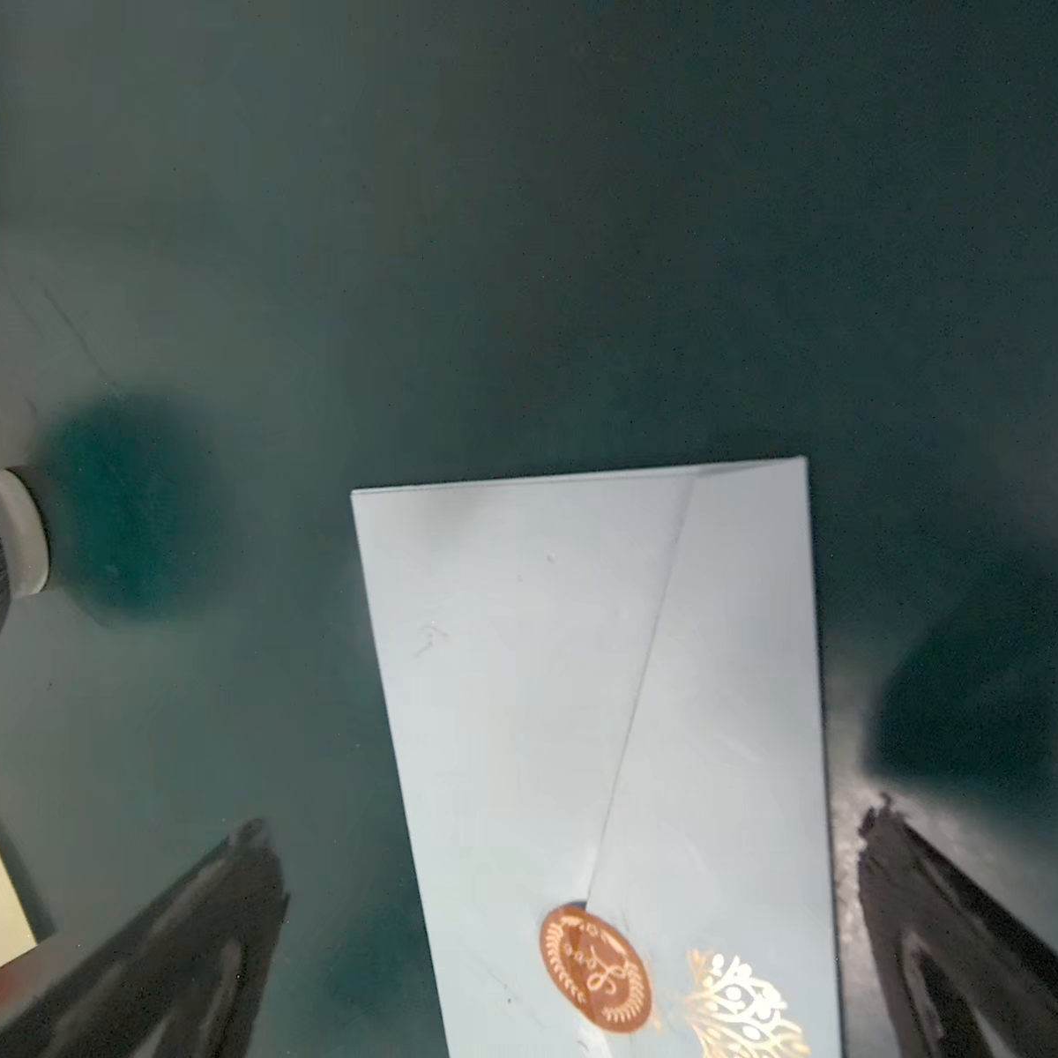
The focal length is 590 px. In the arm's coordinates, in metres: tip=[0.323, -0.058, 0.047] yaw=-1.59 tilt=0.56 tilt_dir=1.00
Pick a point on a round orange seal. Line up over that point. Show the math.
Round orange seal: pixel (593, 964)
Spot straight below the gripper: (642, 745)
Offset right in the image ≈ -0.011 m
Offset up in the image ≈ -0.057 m
Image right, in the arm's axes = (cos(yaw), sin(yaw)) = (cos(-1.59), sin(-1.59)) = (-0.019, -1.000)
Image up, in the arm's axes = (-sin(yaw), cos(yaw)) = (1.000, -0.019)
Move = offset right * image right + offset up * image up = -0.011 * (-0.019, -1.000) + (-0.057) * (1.000, -0.019) = (-0.057, 0.012) m
Target = tip + move = (0.323, -0.058) + (-0.057, 0.012) = (0.266, -0.046) m
Distance to move = sqrt((-0.057)^2 + 0.012^2) = 0.058 m
Lined up already (within 0.02 m)? 0.058 >= 0.02, so no
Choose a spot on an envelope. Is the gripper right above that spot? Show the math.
Envelope: pixel (593, 611)
Spot straight below the gripper: (642, 745)
Offset right in the image ≈ -0.012 m
Offset up in the image ≈ 0.027 m
Image right, in the arm's axes = (cos(yaw), sin(yaw)) = (cos(-1.59), sin(-1.59)) = (-0.019, -1.000)
Image up, in the arm's axes = (-sin(yaw), cos(yaw)) = (1.000, -0.019)
Move = offset right * image right + offset up * image up = -0.012 * (-0.019, -1.000) + 0.027 * (1.000, -0.019) = (0.027, 0.011) m
Target = tip + move = (0.323, -0.058) + (0.027, 0.011) = (0.350, -0.047) m
Distance to move = sqrt(0.027^2 + 0.011^2) = 0.029 m
Lined up (within 0.02 m)? 0.029 >= 0.02, so no
